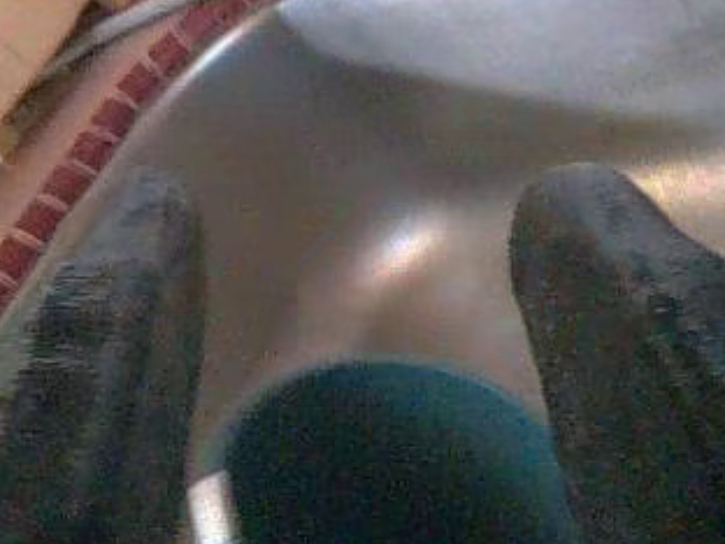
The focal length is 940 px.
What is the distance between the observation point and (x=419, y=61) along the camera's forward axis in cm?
35.1

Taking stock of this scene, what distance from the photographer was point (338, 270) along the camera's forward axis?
0.437 metres

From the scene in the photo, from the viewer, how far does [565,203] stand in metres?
0.094

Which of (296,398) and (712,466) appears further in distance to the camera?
(296,398)

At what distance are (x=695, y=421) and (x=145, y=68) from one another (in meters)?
0.370

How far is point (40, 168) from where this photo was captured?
401 millimetres

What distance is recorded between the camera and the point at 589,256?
8.5cm

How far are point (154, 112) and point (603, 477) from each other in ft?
1.124

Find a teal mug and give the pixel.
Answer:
(400,540)

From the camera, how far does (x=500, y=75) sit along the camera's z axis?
13.34 inches

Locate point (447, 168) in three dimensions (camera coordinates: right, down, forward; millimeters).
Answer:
(35, -44, 394)

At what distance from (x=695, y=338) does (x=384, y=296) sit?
36.1cm

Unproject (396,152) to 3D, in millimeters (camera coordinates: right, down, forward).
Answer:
(14, -51, 399)

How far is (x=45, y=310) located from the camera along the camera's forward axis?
0.234ft

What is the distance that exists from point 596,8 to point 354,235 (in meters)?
0.172

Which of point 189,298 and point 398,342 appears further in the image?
point 398,342

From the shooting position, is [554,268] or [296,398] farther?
[296,398]

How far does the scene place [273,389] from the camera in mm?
231
